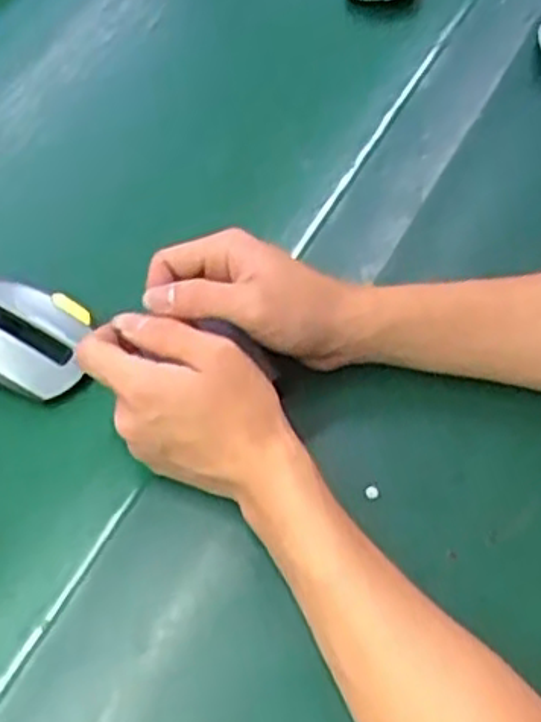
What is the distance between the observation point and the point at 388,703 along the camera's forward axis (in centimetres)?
38.5

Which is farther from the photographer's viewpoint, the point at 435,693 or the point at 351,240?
the point at 351,240

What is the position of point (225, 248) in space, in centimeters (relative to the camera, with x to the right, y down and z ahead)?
(-2.4, -6.1, 48.0)

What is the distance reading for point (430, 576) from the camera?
18.15 inches

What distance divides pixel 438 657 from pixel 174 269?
0.241 m

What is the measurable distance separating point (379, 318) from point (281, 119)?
683mm

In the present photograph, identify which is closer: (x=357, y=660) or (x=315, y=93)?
(x=357, y=660)

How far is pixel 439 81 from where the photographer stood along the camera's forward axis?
0.649 m

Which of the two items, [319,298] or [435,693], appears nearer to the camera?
[435,693]

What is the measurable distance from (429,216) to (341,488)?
205mm

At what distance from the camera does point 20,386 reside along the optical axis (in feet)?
1.693

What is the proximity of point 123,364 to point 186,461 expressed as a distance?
0.059 meters

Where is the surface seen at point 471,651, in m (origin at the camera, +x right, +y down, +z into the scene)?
(0.093, 0.134, 0.395)

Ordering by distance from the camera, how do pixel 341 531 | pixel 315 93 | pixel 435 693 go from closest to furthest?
pixel 435 693, pixel 341 531, pixel 315 93

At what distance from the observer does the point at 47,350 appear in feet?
1.682

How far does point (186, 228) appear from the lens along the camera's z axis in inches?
42.22

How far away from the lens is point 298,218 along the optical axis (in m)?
1.181

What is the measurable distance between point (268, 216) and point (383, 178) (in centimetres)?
55.4

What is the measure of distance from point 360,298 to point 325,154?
741 millimetres

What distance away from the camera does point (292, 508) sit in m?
0.432

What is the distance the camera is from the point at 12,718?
421mm

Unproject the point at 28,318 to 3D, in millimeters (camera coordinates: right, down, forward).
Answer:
(-143, -25, 522)

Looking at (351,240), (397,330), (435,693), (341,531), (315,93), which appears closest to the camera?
(435,693)
